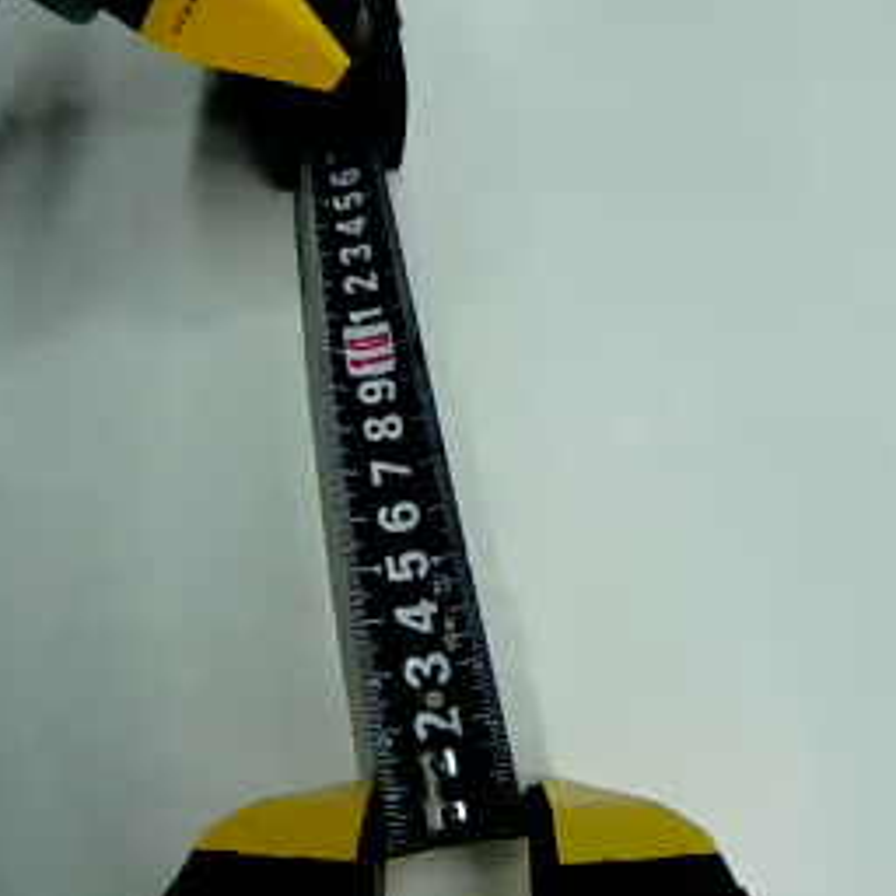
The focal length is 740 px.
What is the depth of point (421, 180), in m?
0.204
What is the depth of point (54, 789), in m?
0.128
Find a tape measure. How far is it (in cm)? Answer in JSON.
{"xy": [418, 659], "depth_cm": 12.3}
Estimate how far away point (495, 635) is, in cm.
14.1
